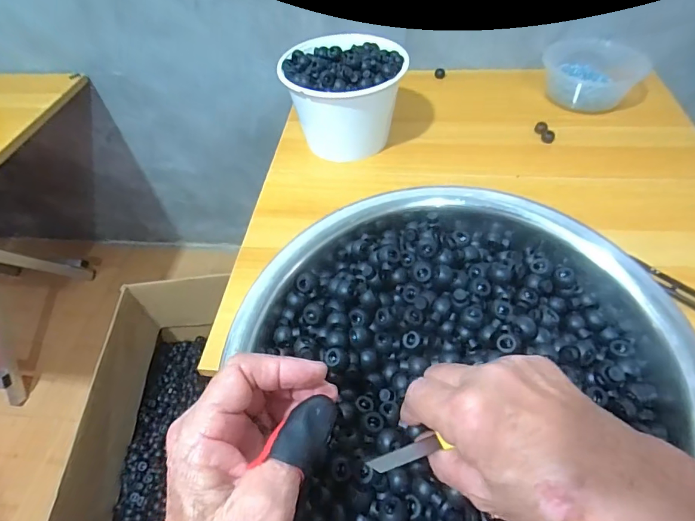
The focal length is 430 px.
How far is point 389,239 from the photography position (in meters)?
0.369

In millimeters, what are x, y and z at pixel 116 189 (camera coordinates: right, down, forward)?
(-587, -181, 1084)

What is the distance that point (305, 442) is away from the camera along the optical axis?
215 mm

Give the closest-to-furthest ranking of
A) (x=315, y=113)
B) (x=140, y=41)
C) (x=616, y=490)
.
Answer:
(x=616, y=490) → (x=315, y=113) → (x=140, y=41)

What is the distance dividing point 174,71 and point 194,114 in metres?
0.091

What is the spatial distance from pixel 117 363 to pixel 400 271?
0.655 meters

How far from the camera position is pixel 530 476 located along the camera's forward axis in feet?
0.675

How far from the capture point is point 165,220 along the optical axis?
116.5 centimetres

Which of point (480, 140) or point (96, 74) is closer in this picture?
point (480, 140)

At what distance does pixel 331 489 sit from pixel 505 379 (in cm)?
14.3

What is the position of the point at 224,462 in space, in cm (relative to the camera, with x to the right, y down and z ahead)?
(-6.0, 9.8, 20.7)

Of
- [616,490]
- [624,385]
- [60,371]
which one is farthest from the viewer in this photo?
[60,371]

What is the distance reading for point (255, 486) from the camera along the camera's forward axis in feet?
0.643

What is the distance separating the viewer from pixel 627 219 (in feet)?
1.652

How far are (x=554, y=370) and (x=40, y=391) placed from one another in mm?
1092

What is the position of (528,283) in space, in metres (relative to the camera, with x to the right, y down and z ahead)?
(0.148, 0.019, 0.349)

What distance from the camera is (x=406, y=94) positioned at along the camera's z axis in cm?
70.1

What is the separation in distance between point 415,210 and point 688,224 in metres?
0.350

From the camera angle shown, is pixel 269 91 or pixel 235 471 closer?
pixel 235 471

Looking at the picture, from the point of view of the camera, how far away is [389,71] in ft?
1.683

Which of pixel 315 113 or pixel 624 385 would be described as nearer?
pixel 624 385

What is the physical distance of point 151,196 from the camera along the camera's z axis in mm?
1106

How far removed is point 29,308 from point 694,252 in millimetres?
1335
